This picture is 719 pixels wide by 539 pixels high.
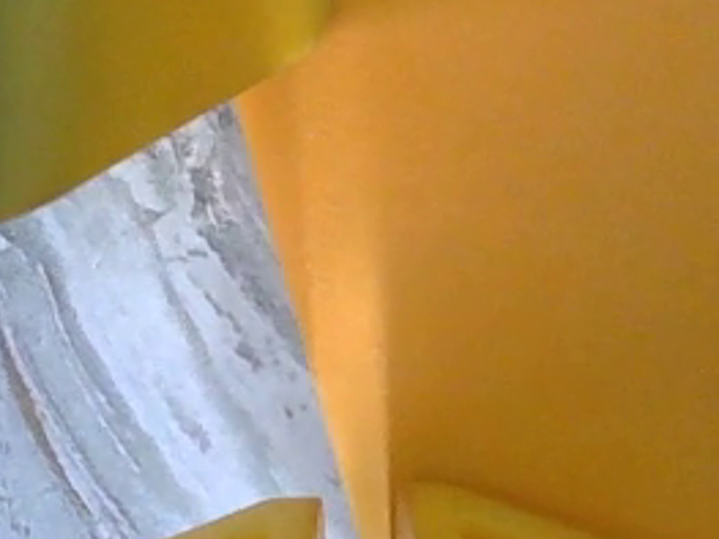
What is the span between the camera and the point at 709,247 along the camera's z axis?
0.248 ft

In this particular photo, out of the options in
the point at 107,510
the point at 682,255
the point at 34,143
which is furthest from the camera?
the point at 107,510

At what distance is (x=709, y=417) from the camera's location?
0.259ft

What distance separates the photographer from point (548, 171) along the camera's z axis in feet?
0.261

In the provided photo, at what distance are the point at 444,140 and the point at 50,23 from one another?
37 mm

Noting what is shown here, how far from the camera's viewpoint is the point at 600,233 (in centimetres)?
7.9

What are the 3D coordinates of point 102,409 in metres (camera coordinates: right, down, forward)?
(-0.027, 0.015, 0.116)

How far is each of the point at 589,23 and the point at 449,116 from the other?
0.013 m

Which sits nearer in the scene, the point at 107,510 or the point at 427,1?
the point at 427,1

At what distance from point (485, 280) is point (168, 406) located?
0.041 m

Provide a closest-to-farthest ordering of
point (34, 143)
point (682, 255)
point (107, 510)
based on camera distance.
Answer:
1. point (34, 143)
2. point (682, 255)
3. point (107, 510)

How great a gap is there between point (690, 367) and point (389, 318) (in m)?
0.024

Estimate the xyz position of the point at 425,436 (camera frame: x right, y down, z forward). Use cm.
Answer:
(0.5, 1.4, 9.1)

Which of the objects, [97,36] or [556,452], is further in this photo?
[556,452]

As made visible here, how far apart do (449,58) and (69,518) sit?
7.4cm

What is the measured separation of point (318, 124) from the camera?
8.8cm

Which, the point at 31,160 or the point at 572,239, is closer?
the point at 31,160

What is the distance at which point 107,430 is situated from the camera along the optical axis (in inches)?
4.60

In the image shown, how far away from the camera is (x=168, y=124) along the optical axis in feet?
0.216

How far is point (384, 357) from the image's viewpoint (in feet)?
0.299

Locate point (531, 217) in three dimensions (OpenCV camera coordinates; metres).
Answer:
(0.013, -0.004, 0.081)

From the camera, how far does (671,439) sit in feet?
0.265

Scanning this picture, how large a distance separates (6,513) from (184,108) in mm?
81
